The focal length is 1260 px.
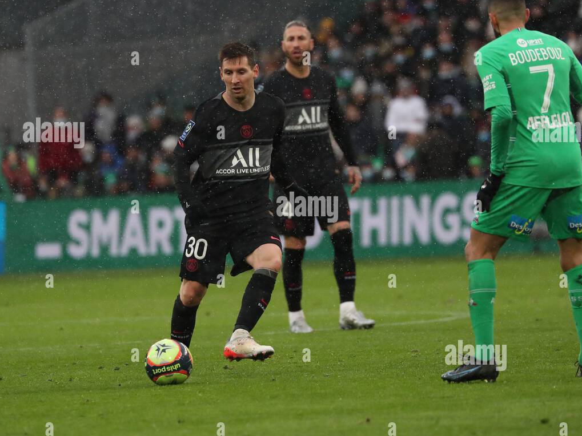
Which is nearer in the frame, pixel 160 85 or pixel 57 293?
pixel 57 293

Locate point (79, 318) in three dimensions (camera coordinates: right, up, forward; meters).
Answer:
(-2.17, -1.03, 12.96)

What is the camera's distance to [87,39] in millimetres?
21760

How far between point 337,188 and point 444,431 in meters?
5.50

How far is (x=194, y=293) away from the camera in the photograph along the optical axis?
8.10m

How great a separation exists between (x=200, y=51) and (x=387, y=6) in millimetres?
3444

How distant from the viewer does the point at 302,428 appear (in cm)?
581

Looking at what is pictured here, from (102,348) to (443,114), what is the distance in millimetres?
10787

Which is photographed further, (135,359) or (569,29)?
(569,29)

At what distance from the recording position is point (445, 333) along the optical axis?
402 inches

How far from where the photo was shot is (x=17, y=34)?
23189 mm

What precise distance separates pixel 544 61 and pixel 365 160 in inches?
514

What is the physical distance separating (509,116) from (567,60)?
1.92ft

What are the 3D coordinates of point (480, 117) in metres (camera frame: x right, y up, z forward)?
(3.03, 1.62, 20.20)

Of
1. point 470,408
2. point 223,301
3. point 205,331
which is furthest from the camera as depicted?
point 223,301

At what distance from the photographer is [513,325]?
10.6m

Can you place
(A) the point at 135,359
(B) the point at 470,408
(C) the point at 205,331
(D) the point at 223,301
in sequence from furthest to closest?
(D) the point at 223,301 → (C) the point at 205,331 → (A) the point at 135,359 → (B) the point at 470,408

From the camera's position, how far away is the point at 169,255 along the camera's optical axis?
1857 cm

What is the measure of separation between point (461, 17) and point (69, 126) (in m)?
6.79

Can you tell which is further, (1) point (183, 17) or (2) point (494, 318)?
(1) point (183, 17)

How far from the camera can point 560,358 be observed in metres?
8.18

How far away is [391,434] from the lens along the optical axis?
5581 mm

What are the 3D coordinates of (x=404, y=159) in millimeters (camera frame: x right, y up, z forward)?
(1760, 907, 19523)
